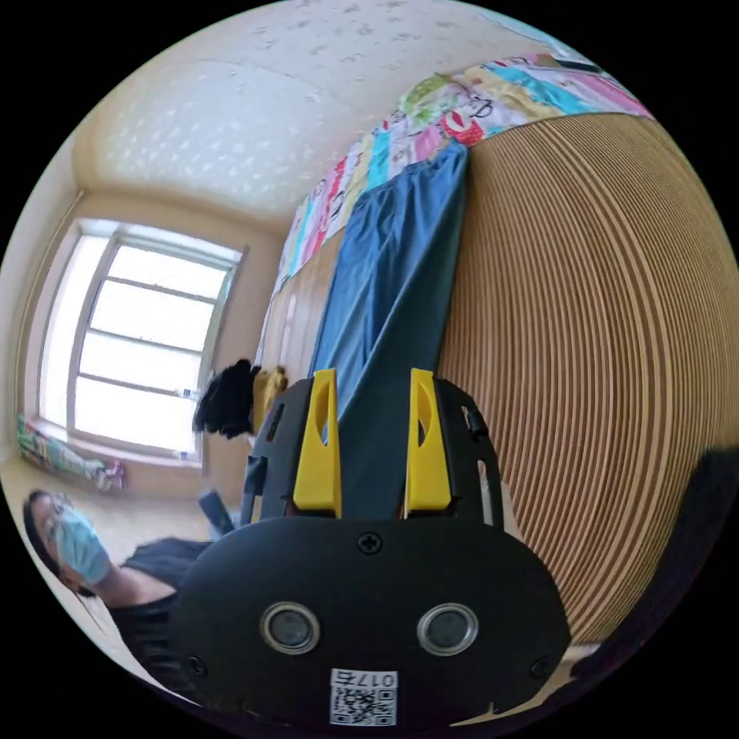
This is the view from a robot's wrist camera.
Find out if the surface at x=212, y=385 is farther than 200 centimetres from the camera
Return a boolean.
False
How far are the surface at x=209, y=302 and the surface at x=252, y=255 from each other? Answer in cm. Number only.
56.7
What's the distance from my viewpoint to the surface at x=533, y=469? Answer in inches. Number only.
6.8
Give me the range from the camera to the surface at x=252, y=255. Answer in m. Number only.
1.569
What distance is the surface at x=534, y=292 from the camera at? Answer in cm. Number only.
19.9
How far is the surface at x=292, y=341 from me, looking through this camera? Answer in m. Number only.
0.781
